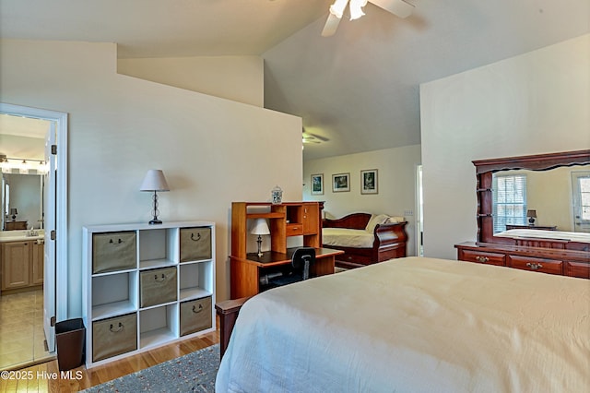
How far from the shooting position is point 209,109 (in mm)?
3510

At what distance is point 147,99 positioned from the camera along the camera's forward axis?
3.06 meters

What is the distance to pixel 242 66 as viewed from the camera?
14.2ft

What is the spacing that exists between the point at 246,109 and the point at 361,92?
6.33 feet

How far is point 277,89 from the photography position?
17.4ft

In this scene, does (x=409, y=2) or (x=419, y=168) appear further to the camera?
(x=419, y=168)

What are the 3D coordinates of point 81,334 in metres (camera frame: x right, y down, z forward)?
(-1.66, 1.07, 2.44)

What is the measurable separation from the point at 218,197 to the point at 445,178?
2788 millimetres

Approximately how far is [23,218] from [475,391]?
5756 millimetres

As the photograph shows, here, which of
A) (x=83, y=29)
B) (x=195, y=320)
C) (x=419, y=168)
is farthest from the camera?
(x=419, y=168)

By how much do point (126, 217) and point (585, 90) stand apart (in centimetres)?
447

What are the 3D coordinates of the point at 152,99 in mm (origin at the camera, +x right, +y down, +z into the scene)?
(-1401, -957, 3092)

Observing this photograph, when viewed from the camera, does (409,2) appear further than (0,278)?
No

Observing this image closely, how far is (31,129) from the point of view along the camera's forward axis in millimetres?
4297

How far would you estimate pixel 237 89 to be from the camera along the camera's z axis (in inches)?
167

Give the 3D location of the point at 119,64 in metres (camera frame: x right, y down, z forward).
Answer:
(-1.88, -1.41, 3.36)

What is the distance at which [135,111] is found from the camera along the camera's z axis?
2.98m

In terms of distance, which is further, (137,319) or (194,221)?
(194,221)

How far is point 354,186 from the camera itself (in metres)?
6.93

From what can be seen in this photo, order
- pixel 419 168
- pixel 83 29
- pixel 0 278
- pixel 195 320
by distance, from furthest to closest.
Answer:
pixel 419 168 → pixel 0 278 → pixel 195 320 → pixel 83 29

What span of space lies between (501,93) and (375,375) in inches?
141

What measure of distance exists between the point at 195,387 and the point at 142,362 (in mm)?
664

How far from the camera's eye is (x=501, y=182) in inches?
138
